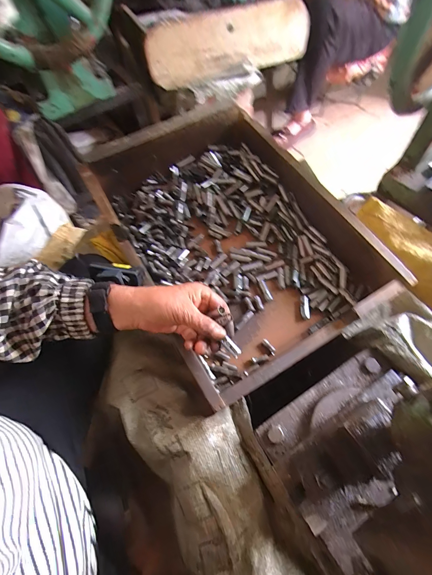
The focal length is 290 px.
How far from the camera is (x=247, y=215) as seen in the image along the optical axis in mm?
536

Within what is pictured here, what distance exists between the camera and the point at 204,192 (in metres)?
0.552

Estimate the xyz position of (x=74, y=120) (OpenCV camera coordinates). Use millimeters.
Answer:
(-419, -493, 843)

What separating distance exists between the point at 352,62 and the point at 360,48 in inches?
1.97

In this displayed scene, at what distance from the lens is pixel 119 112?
35.62 inches

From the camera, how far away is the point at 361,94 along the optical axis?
136.3cm

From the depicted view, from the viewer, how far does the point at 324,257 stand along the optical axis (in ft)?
1.621

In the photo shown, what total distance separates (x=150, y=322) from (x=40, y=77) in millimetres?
807

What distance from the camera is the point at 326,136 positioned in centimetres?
132.5

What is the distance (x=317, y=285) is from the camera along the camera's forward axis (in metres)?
0.478

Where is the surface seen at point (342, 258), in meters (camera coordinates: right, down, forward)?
(0.214, -0.049, 0.482)

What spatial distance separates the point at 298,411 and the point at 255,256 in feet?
0.846

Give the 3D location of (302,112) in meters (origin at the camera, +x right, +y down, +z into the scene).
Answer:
(0.368, -0.741, 1.208)

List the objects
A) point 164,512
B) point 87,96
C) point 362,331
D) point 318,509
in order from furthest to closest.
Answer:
point 164,512 → point 87,96 → point 362,331 → point 318,509

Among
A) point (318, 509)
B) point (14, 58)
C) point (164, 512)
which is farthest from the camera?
point (164, 512)

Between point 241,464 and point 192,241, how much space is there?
14.07 inches

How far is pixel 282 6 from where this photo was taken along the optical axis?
2.839 feet

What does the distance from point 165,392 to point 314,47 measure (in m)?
1.175

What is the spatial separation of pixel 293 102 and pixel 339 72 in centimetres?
34.1

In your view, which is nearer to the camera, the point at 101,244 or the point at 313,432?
the point at 313,432

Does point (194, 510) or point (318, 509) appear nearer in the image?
point (318, 509)

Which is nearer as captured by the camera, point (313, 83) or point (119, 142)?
point (119, 142)

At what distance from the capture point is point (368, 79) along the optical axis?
4.269ft
